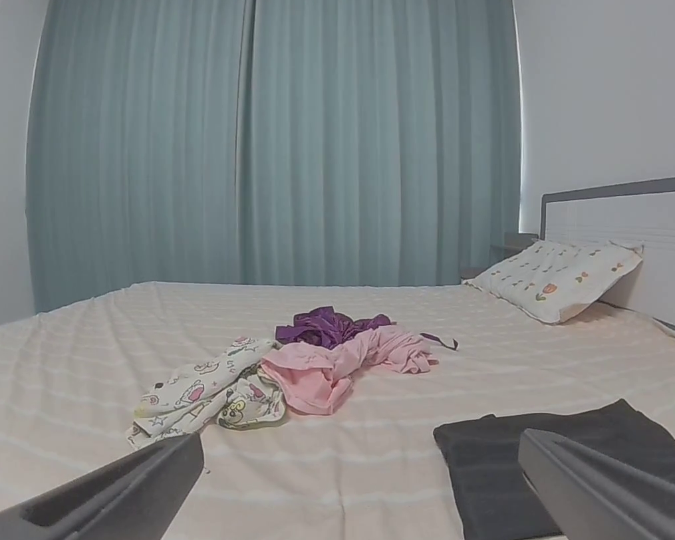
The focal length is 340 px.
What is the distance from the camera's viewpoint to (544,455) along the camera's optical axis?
7.3cm

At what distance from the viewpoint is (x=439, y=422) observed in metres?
0.482

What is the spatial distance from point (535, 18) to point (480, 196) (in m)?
1.079

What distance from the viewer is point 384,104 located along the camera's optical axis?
5.961 ft

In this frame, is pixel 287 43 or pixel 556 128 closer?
pixel 556 128

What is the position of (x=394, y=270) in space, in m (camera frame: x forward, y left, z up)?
(1.931, -0.321, -0.005)

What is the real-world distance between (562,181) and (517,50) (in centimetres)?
99.0

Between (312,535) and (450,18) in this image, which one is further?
(450,18)

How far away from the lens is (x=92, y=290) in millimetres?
2004

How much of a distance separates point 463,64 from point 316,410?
205.3 cm

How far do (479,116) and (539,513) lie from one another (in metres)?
2.021

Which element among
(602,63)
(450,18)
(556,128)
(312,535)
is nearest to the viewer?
(312,535)

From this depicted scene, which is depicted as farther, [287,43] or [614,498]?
[287,43]

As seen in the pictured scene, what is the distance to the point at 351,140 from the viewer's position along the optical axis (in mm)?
1852

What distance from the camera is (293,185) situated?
6.216 ft

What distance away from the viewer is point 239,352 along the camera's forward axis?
591mm

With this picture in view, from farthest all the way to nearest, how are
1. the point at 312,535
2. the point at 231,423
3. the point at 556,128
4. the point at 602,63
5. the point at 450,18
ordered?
the point at 450,18 > the point at 556,128 > the point at 602,63 > the point at 231,423 > the point at 312,535

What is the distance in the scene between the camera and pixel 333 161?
1.871 meters

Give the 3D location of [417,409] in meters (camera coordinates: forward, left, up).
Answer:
(0.520, -0.126, -0.224)

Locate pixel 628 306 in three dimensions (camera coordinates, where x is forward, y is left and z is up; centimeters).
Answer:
(92.4, -96.9, -12.2)

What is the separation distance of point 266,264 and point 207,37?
1440 millimetres

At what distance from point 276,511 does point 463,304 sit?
3.406 ft

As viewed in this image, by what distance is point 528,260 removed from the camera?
1.352 m
